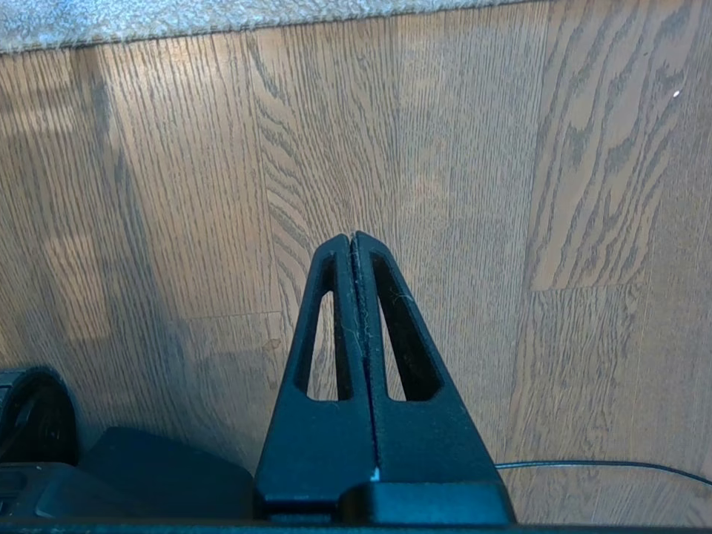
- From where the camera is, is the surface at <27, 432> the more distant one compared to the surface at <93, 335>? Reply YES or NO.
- NO
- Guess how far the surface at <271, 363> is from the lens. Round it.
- Estimated at 52 centimeters.
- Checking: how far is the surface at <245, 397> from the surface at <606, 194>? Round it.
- I'd say 43 centimeters.
